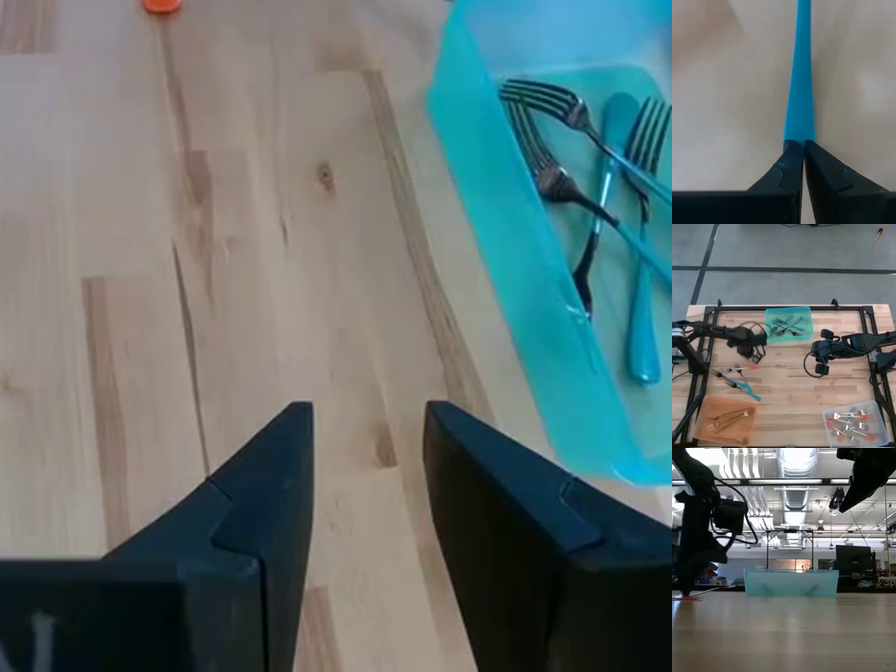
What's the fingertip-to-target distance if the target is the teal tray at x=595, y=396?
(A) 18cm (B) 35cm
(A) 18cm
